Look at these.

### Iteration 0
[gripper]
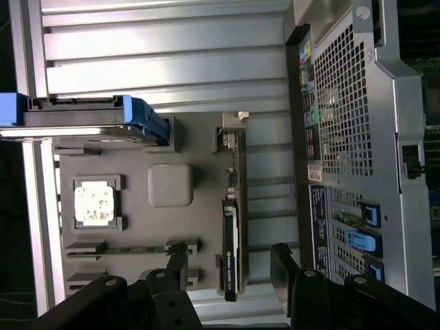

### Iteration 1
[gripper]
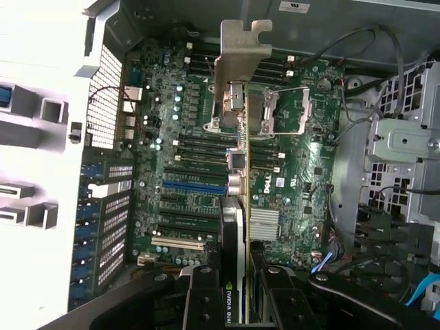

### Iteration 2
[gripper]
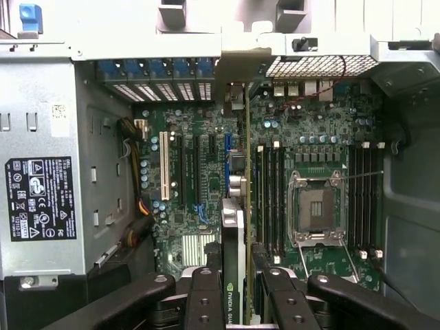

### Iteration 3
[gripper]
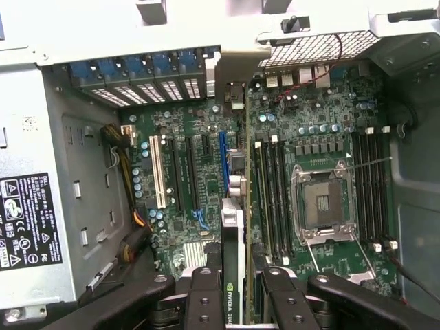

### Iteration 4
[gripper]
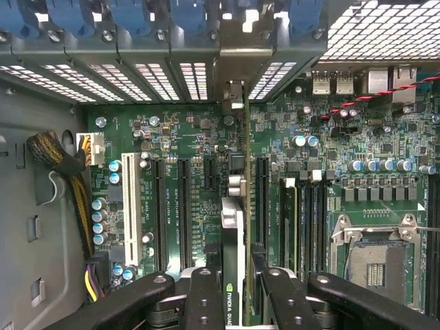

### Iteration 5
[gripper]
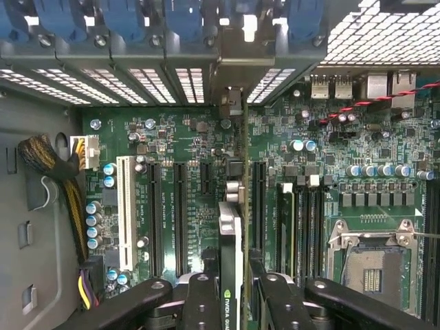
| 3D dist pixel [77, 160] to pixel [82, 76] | 2.5 in |
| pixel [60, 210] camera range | 7.4 in |
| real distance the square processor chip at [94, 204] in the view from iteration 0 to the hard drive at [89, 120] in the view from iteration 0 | 6.4 in |
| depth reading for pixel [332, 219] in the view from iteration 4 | 8.7 in |
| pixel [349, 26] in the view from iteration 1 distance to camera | 11.9 in |
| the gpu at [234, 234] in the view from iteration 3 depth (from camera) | 5.2 in |
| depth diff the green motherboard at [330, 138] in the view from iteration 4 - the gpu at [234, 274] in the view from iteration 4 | 2.8 in |
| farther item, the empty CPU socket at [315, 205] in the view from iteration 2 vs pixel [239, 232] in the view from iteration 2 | the empty CPU socket at [315, 205] in the view from iteration 2 |
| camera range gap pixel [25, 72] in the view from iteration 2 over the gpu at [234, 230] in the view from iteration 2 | 2.7 in |
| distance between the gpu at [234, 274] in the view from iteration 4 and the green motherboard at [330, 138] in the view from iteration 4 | 5.3 in |
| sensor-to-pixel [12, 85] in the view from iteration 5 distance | 5.2 in |
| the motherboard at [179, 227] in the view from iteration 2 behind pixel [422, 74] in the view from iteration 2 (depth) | 4.4 in |
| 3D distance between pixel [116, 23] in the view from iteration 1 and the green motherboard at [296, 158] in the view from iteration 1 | 11.0 in |
